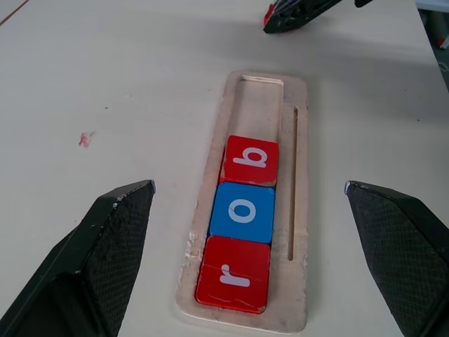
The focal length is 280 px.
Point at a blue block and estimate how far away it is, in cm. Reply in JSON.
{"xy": [243, 207], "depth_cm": 14.1}
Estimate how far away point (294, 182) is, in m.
0.157
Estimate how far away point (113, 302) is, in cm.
6.8
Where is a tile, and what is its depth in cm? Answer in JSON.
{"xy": [233, 280], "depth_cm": 12.2}
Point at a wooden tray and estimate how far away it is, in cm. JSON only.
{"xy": [262, 105], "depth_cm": 19.4}
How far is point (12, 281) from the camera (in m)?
0.129
